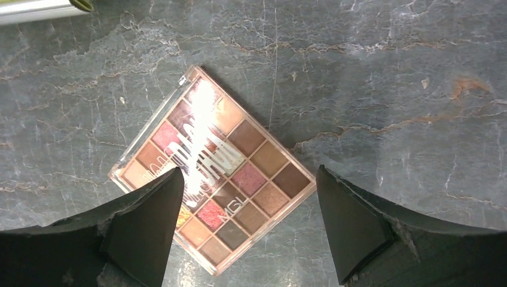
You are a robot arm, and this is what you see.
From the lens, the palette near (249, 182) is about 0.17 metres away.
